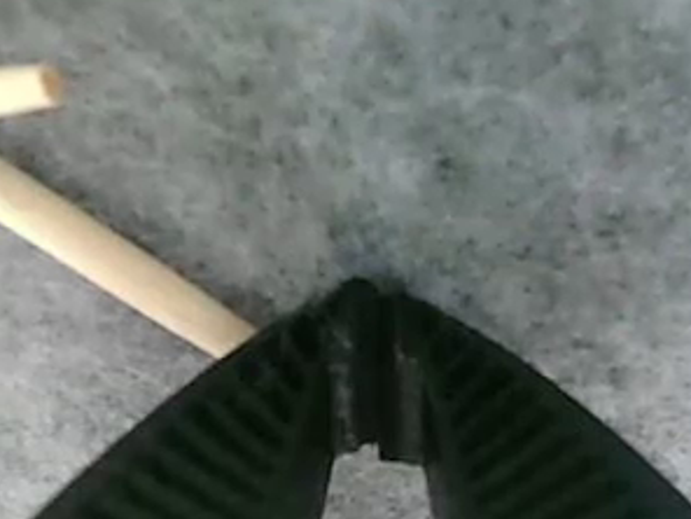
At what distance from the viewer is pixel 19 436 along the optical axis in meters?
0.148

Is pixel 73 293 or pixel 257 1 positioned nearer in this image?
pixel 257 1

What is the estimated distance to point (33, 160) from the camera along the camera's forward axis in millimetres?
114

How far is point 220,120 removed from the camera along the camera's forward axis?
0.105 metres

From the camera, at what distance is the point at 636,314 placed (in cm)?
11.0

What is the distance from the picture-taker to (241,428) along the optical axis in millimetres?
102

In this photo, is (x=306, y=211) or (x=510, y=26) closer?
(x=510, y=26)

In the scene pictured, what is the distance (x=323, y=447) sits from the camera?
0.363 feet

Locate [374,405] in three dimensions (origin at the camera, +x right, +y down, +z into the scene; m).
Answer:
(0.003, 0.015, 0.115)

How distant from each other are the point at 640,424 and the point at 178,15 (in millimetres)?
69

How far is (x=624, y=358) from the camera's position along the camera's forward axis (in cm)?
11.5

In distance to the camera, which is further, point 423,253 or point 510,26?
point 423,253

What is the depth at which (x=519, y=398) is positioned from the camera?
0.336 ft

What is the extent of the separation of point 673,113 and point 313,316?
4.3cm

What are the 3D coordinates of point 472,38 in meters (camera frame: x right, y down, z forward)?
(0.011, -0.020, 0.092)

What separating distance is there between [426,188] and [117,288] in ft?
0.125

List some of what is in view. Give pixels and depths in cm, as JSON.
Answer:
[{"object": "chopstick", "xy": [5, 199], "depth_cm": 11.5}]
